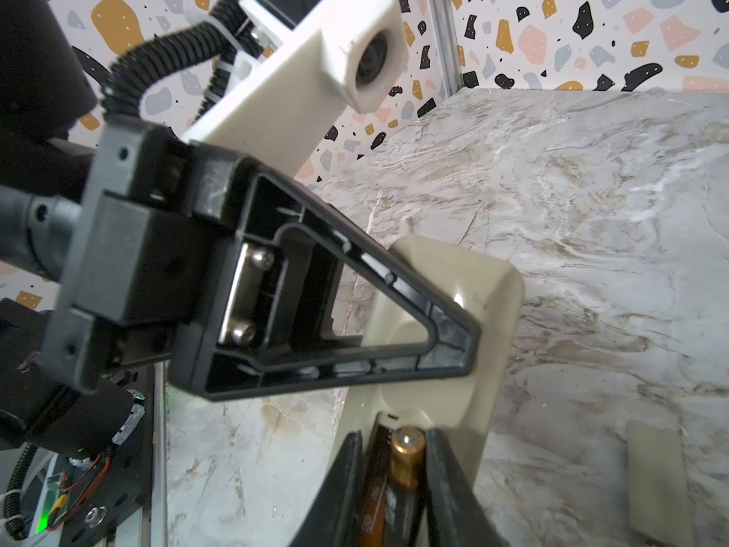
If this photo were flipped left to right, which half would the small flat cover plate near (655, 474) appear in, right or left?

left

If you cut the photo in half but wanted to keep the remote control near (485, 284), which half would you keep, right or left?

right

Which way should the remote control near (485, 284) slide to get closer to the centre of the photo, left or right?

left

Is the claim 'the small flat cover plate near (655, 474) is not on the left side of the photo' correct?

yes

